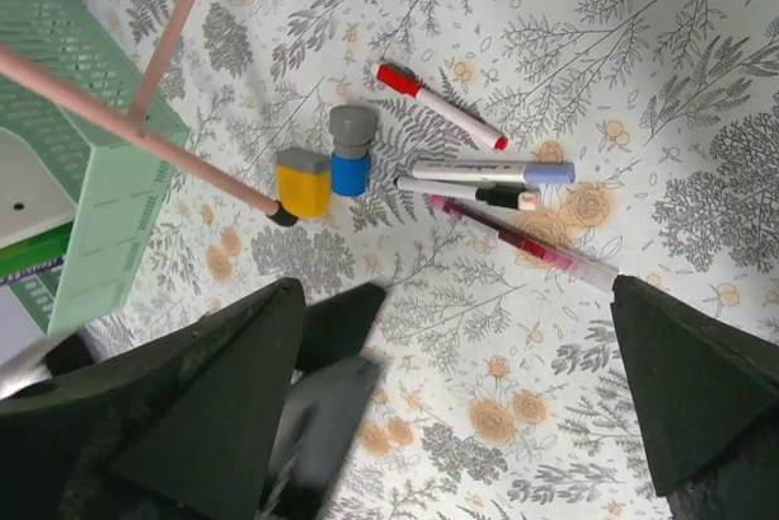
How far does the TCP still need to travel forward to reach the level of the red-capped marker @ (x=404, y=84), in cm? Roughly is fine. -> About 23 cm.
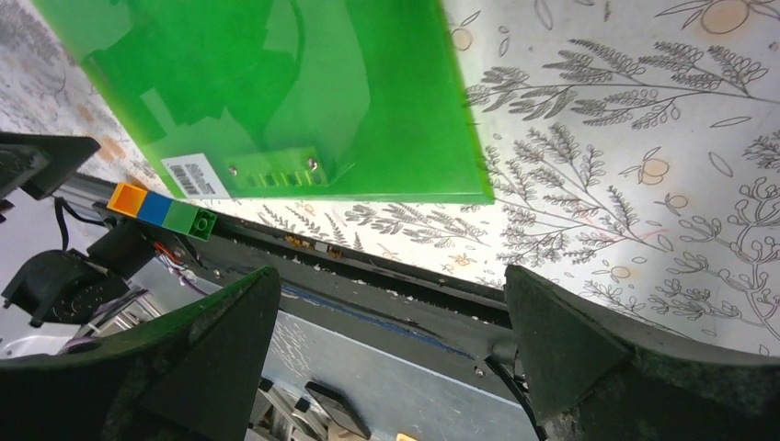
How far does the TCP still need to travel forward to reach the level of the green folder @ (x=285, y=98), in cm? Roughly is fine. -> About 13 cm.
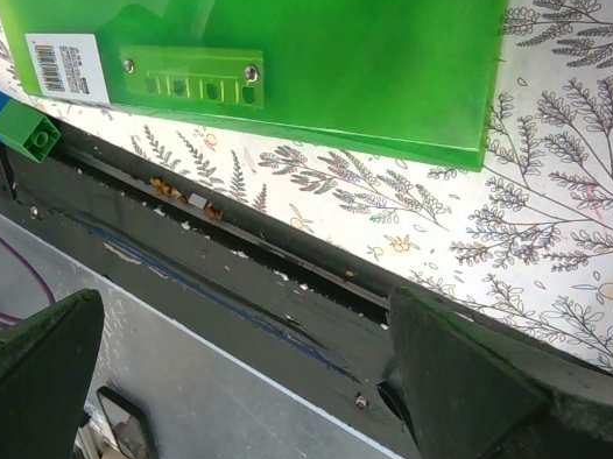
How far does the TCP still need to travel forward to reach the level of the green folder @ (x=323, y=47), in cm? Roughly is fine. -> About 13 cm.
